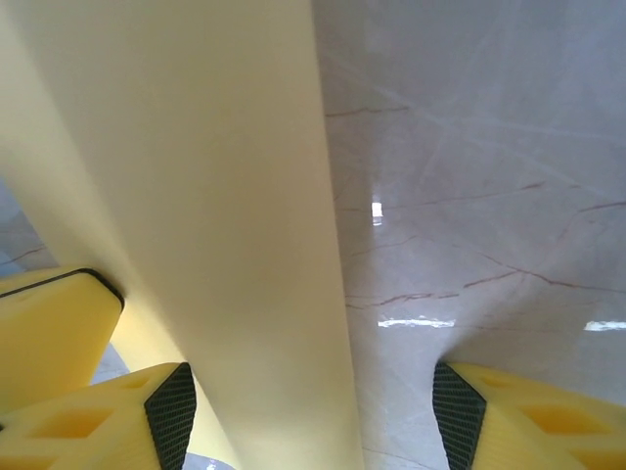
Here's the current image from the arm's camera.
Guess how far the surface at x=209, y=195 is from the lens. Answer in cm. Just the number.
7.8
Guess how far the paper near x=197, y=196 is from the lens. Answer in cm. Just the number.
7.9
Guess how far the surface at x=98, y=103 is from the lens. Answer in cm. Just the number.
7.2
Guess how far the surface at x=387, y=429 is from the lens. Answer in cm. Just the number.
11.4
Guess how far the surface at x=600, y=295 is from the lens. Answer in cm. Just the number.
6.8
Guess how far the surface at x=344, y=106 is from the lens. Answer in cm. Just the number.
6.0
